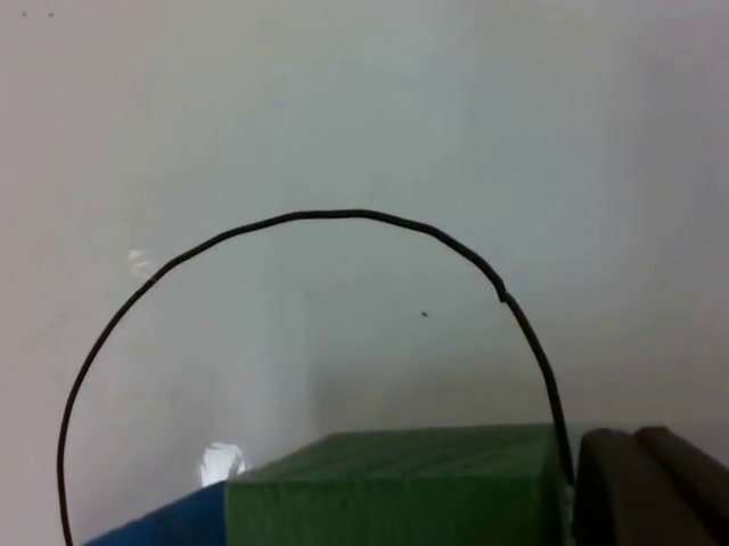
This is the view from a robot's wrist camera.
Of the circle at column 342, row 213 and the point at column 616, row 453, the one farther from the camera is the circle at column 342, row 213.
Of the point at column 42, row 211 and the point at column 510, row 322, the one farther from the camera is the point at column 42, row 211.
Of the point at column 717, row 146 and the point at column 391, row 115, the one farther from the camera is the point at column 391, row 115.
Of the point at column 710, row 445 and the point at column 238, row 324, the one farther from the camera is the point at column 238, row 324.
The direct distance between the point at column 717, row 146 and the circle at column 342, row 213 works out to 80 millimetres.
